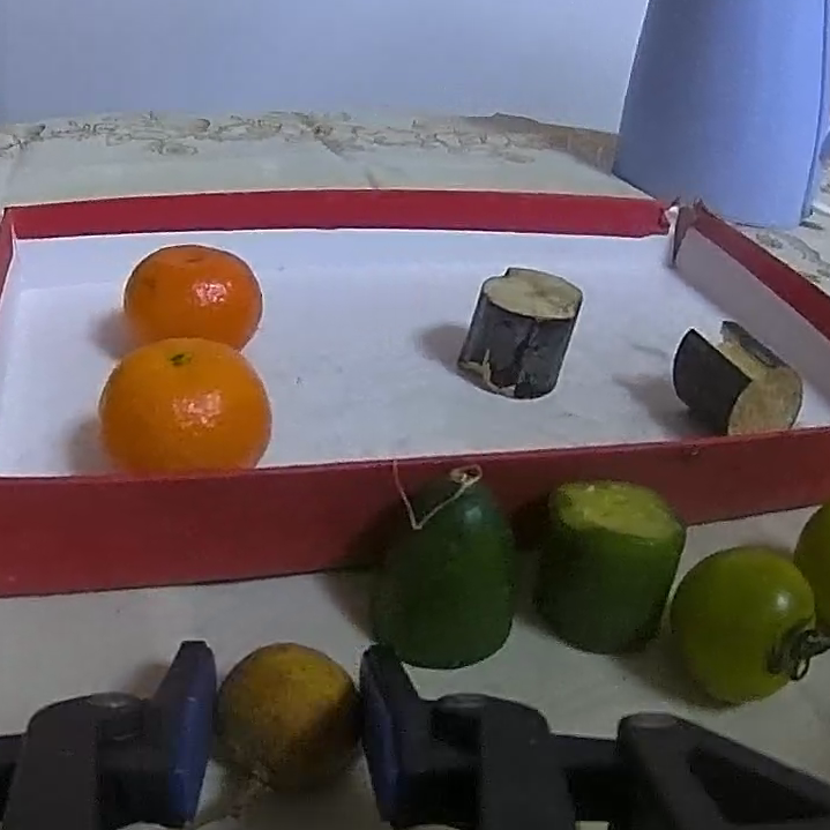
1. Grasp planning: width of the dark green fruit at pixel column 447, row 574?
About 29 millimetres.
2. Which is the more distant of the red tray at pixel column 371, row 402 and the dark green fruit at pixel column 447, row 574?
That would be the red tray.
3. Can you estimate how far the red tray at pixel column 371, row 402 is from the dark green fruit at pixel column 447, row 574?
About 106 millimetres.
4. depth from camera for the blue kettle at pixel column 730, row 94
Estimated at 482 millimetres.
